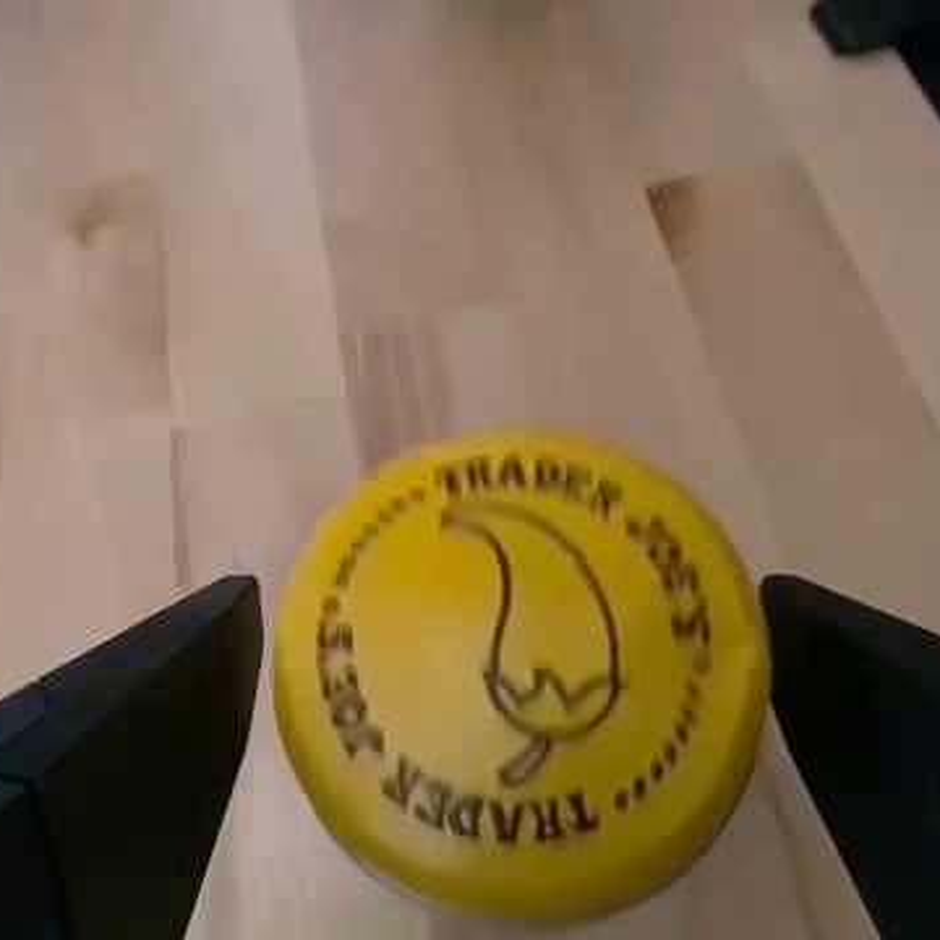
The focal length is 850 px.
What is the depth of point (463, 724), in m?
0.076
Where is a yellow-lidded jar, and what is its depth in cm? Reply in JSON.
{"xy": [518, 672], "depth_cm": 7.7}
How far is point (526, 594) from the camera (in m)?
0.080
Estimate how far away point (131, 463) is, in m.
0.219
